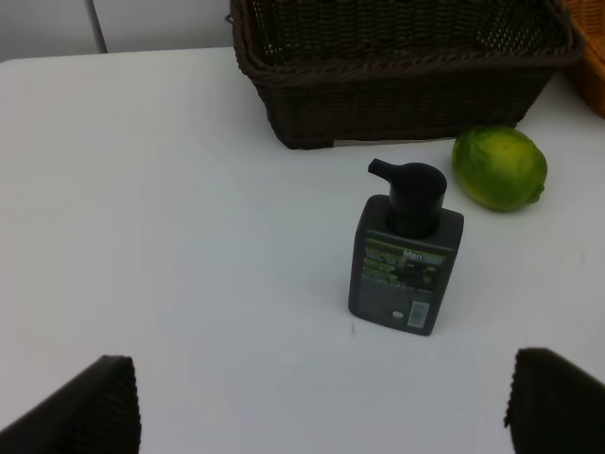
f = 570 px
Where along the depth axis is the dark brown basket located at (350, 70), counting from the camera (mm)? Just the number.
457
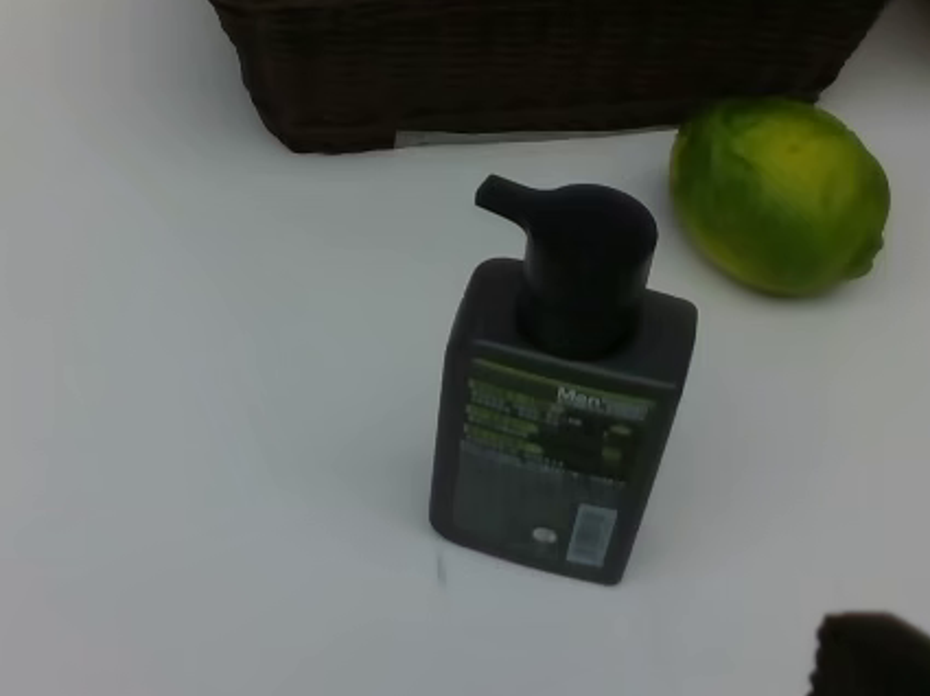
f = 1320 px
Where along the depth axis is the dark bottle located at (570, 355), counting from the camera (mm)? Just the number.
346
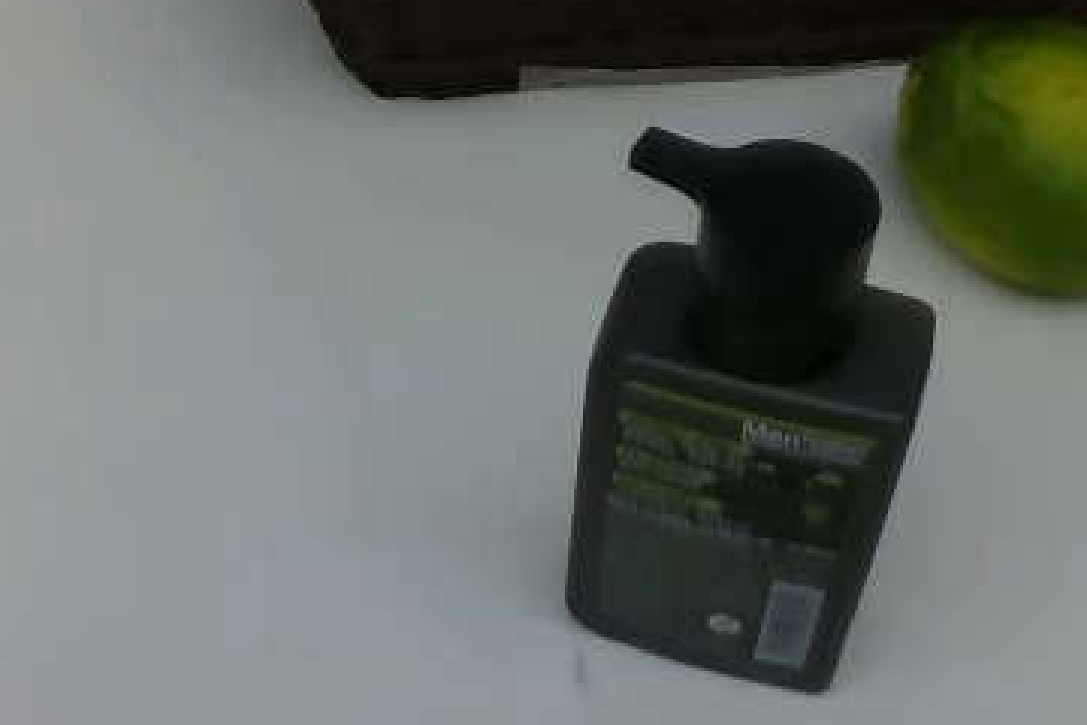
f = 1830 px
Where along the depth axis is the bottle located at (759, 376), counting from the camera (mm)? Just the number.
345
